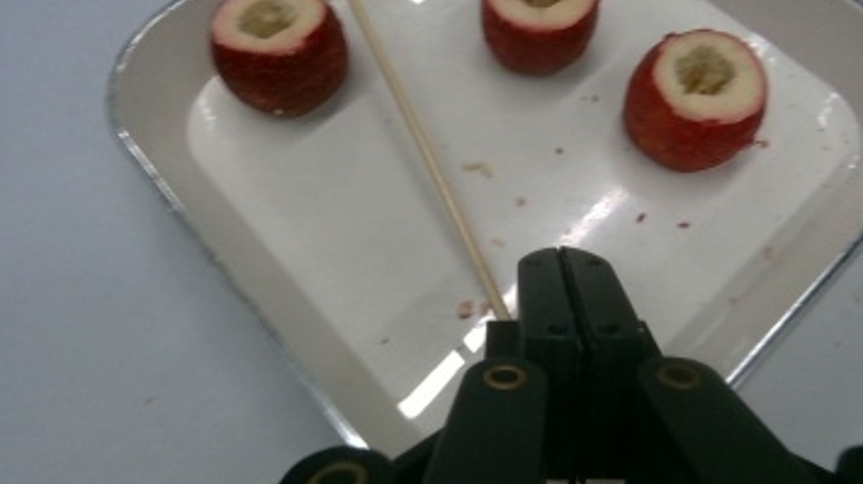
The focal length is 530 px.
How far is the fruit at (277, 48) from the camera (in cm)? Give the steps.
Actual size ≈ 2.9 cm
Edge pixels: (222, 76), (335, 20)
Size in the image = sqrt((335 - 222)^2 + (76 - 20)^2) = 126 px
Distance = focal length * actual size / size in the image = 530 * 2.9 / 126 = 12.2 cm
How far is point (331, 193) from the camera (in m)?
0.125
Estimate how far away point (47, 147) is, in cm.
13.4
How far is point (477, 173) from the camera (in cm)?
12.7
